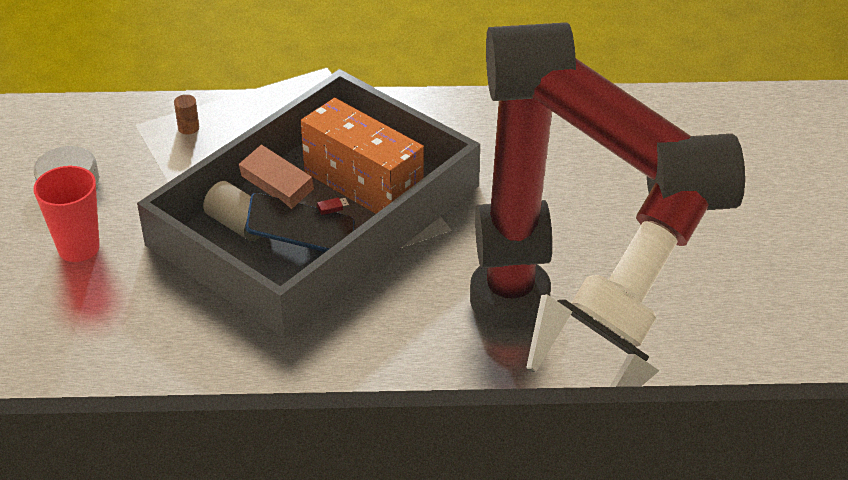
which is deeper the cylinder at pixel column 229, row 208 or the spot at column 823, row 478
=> the cylinder at pixel column 229, row 208
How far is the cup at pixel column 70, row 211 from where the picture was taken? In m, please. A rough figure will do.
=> 1.8 meters
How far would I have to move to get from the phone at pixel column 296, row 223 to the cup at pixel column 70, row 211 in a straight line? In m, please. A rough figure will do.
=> 0.3 meters
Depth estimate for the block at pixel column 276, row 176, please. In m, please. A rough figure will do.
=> 1.9 meters
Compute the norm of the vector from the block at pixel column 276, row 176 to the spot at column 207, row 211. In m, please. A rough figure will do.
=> 0.1 meters
